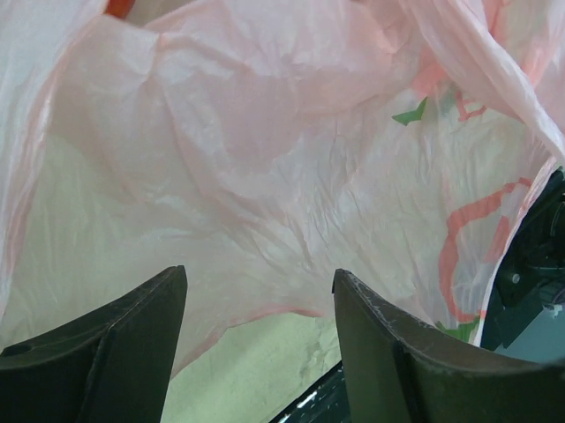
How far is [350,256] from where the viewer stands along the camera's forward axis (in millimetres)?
241

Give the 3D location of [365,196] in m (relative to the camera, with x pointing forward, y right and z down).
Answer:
(0.251, 0.055, -0.010)

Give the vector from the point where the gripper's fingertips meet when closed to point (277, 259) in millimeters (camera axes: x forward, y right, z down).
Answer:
(83, 6, 4)

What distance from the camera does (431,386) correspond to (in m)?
0.06

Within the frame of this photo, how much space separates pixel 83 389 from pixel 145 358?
0.03 meters

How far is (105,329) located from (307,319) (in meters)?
0.21

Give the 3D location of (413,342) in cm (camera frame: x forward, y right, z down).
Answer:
(7.8, 2.7, 2.7)

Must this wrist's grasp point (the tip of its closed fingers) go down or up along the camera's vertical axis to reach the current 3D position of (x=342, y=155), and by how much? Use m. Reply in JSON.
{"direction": "up", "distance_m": 0.062}

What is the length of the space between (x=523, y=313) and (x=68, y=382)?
1.418ft

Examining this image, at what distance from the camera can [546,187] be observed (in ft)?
1.22

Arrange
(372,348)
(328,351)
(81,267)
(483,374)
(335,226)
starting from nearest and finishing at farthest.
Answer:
(483,374)
(372,348)
(81,267)
(335,226)
(328,351)

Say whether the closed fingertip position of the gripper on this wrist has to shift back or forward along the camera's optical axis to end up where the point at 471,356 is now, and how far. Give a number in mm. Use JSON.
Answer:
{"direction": "back", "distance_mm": 80}

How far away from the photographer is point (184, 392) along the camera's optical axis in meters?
0.24

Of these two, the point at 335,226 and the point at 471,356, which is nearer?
the point at 471,356

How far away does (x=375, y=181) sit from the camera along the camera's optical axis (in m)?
0.25

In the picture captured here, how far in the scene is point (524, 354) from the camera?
1.307 feet

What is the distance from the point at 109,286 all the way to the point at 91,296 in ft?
0.04

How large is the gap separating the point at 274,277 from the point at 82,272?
110 millimetres

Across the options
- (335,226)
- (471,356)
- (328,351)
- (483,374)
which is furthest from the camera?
(328,351)

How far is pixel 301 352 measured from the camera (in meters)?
0.28

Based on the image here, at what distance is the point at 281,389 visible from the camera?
0.27 meters

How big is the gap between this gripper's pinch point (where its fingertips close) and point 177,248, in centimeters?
9.0

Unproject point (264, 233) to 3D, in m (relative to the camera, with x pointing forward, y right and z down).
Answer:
(0.230, -0.011, 0.013)

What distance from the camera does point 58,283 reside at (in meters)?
0.21

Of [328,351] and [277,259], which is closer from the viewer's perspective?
[277,259]

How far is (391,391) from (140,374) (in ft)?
0.20
